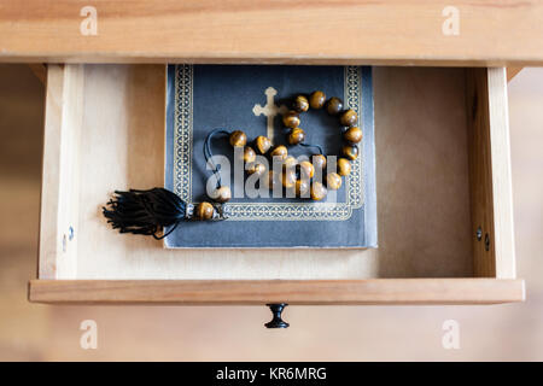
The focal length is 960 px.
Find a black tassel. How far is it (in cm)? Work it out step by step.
Pixel: (145, 211)
Opposite edges: (103, 211), (186, 211)
Span in the image = 186 − 103 = 83 px
True span ≈ 6.1 cm
Distance from the camera = focal length × true span ÷ span in the image = 960 × 6.1 ÷ 83 = 70.6 cm
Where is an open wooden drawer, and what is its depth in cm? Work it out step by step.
Pixel: (413, 202)
Opposite edges: (44, 198), (511, 202)
Span in the image = √((511 − 44)² + (202 − 198)²) = 467 px
True span ≈ 35.1 cm
Distance from the camera = focal length × true span ÷ span in the image = 960 × 35.1 ÷ 467 = 72.2 cm
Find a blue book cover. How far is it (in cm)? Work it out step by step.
Pixel: (256, 118)
Opposite edges: (167, 94), (374, 215)
Span in the image = √((374 − 167)² + (215 − 94)²) = 240 px
True span ≈ 17.7 cm
Distance from the camera = focal length × true span ÷ span in the image = 960 × 17.7 ÷ 240 = 70.8 cm
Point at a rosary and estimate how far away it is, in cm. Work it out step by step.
Pixel: (288, 177)
Opposite edges: (112, 226), (358, 129)
Span in the image = √((358 − 112)² + (226 − 129)²) = 264 px
True span ≈ 19.3 cm
Distance from the camera = focal length × true span ÷ span in the image = 960 × 19.3 ÷ 264 = 70.2 cm
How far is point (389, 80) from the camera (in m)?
0.743
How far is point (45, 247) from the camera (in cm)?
65.4
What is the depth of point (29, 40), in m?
0.631
